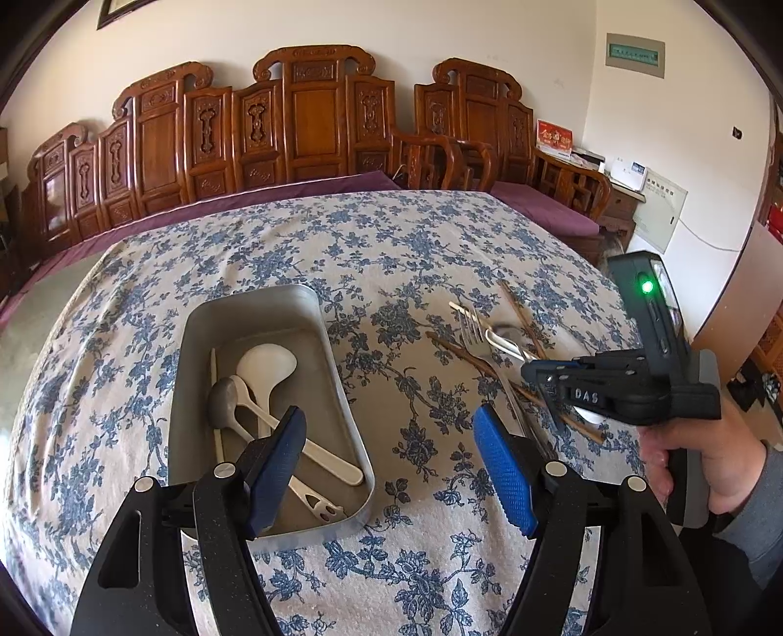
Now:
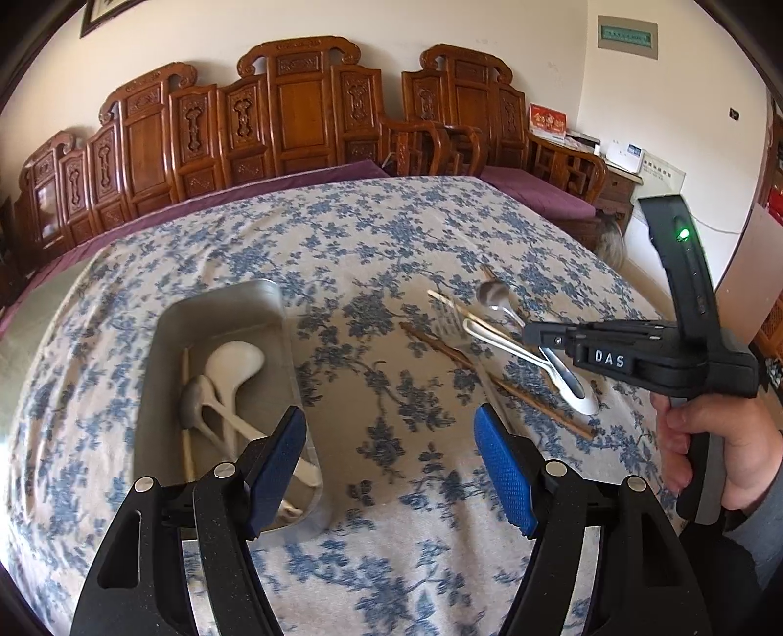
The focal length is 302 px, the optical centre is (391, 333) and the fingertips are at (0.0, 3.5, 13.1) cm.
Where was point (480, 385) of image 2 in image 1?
[502, 392]
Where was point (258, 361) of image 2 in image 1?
[291, 364]
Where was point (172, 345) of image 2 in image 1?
[201, 345]
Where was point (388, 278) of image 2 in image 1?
[412, 289]
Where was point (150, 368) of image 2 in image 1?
[180, 368]
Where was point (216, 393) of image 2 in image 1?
[251, 394]
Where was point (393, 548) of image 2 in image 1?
[429, 542]
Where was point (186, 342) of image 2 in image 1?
[214, 343]
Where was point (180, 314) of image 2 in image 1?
[209, 315]
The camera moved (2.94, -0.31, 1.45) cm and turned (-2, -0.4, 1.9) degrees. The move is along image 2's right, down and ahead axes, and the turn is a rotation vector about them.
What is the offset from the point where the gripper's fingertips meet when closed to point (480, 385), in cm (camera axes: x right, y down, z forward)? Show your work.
In image 1: (502, 392)
Lens distortion: too large to triangulate
Depth by eye ~ 24.5 cm
Right of the camera ~ 7.5 cm
Down from the camera ~ 4.5 cm
Offset = (right, down, depth) - fingertips = (7.5, 4.5, 24.5) - (0.0, 3.5, 13.1) = (7.5, 1.0, 11.4) cm
Between the fingers? no
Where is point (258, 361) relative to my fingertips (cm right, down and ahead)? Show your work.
In image 1: (291, 364)
Lens distortion: too large to triangulate
Depth by eye ~ 23.5 cm
Right of the camera ~ -11.1 cm
Down from the camera ~ 2.4 cm
Offset = (right, down, depth) - fingertips = (-11.1, 2.4, 23.5) - (0.0, 3.5, 13.1) = (-11.1, -1.1, 10.4) cm
Between the fingers? no
